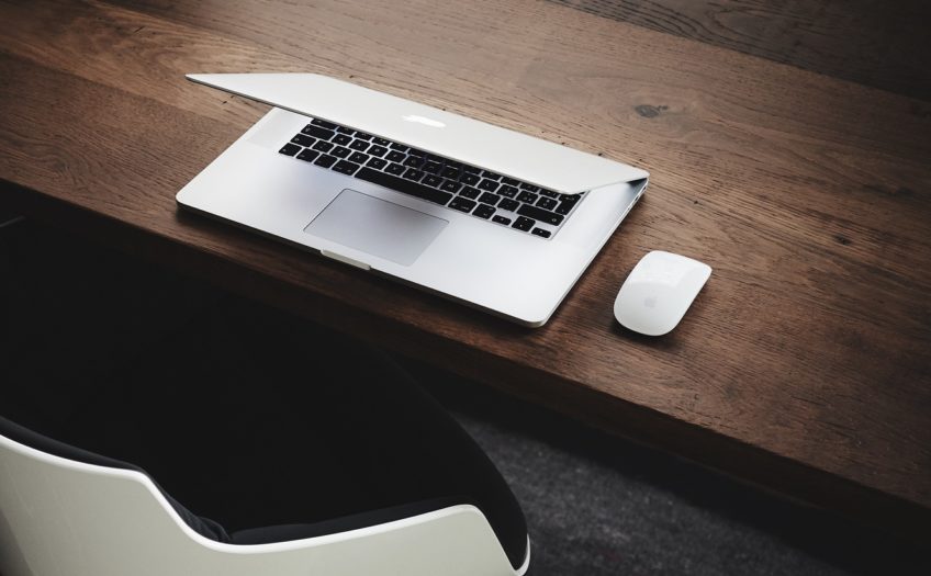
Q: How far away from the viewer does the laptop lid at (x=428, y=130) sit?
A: 132.6 cm
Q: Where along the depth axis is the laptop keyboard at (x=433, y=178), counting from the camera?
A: 141.8 cm
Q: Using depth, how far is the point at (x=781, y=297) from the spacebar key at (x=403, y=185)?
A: 35.4 cm
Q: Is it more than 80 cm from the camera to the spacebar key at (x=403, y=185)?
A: yes
